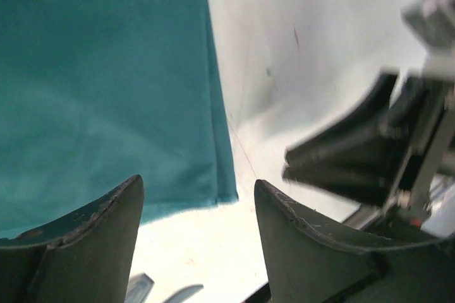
Question: In 3D, how far are the fingertips from the fabric at (77,100)?
[A] 7.9 cm
[B] 13.9 cm
Answer: B

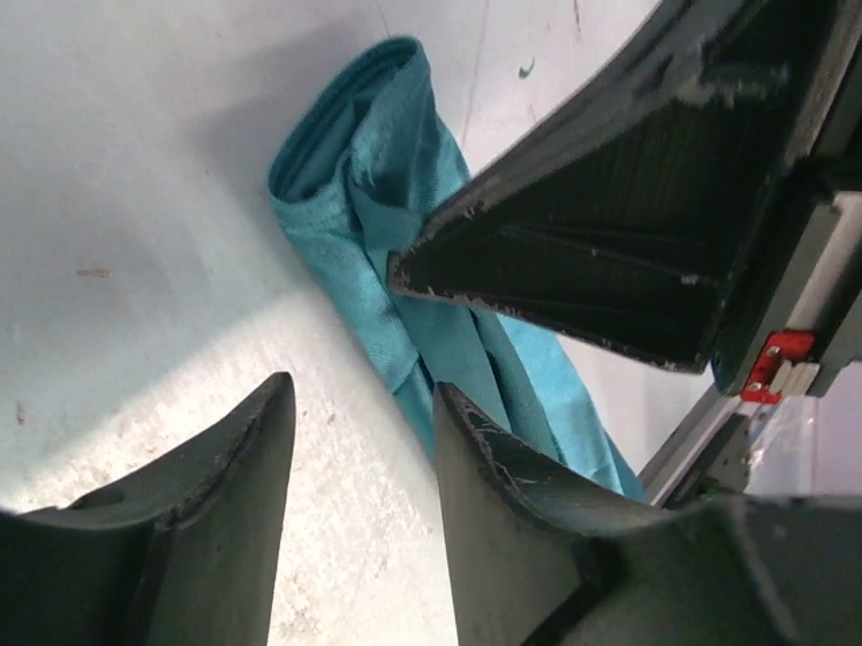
Question: In 3D, how far are the fingertips from the cloth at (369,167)?
[A] 6.7 cm
[B] 2.5 cm
[C] 4.1 cm
Answer: A

